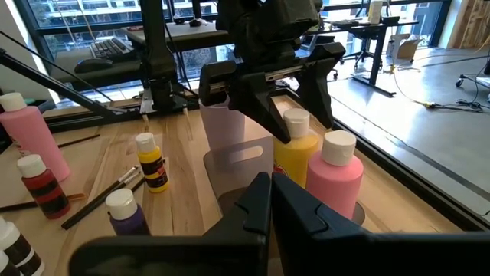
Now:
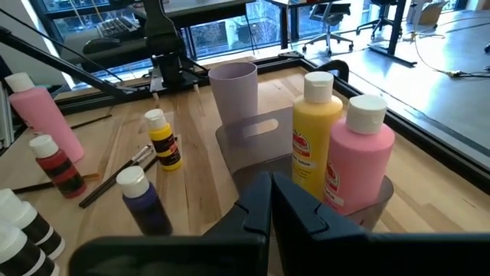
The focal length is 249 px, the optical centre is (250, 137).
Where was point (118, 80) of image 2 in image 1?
[108, 100]
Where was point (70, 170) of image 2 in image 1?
[55, 190]
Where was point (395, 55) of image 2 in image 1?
[376, 85]
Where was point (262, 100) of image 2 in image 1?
[249, 126]
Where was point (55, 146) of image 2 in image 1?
[43, 166]
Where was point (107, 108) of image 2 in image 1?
[95, 128]
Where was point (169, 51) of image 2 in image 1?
[162, 76]
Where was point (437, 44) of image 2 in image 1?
[414, 77]
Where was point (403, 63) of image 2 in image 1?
[383, 93]
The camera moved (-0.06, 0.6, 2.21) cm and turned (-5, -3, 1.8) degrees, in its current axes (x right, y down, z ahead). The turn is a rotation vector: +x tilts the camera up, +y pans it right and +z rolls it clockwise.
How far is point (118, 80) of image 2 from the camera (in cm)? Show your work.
In image 1: (108, 100)
Lens distortion: small
Without the rotation = (108, 100) rotated by (5, 3, -1.8) degrees = (121, 83)
Disparity in x = 121 - 118 = 3 px, too small to triangulate
Estimated depth ≈ 79.6 cm
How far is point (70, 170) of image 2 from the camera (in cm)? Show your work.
In image 1: (55, 190)
Lens distortion: small
Without the rotation = (55, 190) rotated by (5, 3, -1.8) degrees = (79, 172)
Disparity in x = 79 - 70 = 9 px, too small to triangulate
Estimated depth ≈ 36.0 cm
